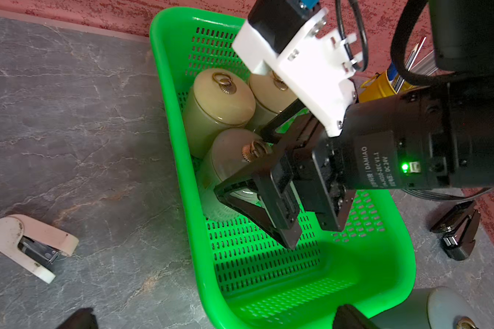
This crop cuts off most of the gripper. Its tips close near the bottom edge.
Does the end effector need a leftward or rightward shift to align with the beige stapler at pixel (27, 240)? left
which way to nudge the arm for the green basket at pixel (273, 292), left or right right
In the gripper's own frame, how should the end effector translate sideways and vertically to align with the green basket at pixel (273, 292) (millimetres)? right: 71 mm, down: 165 mm
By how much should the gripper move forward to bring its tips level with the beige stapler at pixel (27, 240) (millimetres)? 116 mm
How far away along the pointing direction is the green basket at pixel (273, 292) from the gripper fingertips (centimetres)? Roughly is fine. 15 cm
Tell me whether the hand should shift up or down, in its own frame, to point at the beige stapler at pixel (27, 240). down
